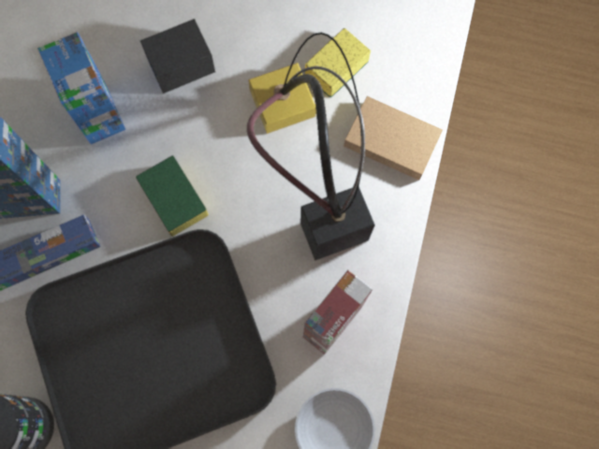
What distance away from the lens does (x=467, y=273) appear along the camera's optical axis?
180.4 cm

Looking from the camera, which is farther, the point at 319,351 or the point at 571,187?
the point at 571,187

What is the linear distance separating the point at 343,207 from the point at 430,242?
2.691 ft

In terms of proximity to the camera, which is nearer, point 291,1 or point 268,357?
point 268,357

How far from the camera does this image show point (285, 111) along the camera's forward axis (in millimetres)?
1184

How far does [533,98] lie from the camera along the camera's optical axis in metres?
1.920

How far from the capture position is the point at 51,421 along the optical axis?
108.8 cm

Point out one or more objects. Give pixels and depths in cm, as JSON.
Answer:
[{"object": "sponge", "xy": [172, 195], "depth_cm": 115.2}]

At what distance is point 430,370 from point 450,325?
0.387 feet

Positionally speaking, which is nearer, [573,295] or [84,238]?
[84,238]

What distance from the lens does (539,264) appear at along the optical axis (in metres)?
1.812

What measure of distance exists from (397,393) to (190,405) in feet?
2.436

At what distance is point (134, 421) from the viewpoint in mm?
1101

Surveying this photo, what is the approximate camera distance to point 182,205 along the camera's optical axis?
114.8 cm

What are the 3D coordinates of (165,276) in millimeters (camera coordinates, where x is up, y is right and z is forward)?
(-79, -204, 1155)

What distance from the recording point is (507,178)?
6.121 feet

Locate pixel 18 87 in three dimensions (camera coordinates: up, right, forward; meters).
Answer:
(0.223, -0.457, 1.234)

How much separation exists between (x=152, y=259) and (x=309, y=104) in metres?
0.342
